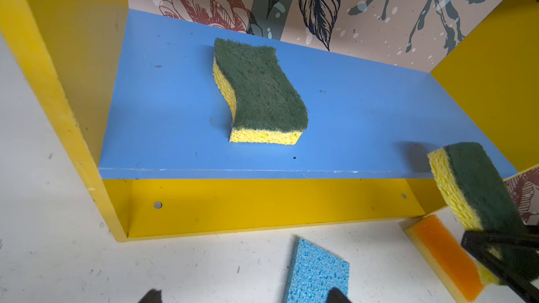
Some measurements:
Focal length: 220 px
Which way in the image should the gripper move, vertically, to back off from the blue board at <384, 114>? Reply with up or down.
Down.
Does the orange sponge at <450, 260> need to move down or up in the image so that it reaches the blue board at <384, 114>?
Up.
What sideways direction in this view does the blue board at <384, 114> need to be moved for it to be in line with the gripper?
Left.
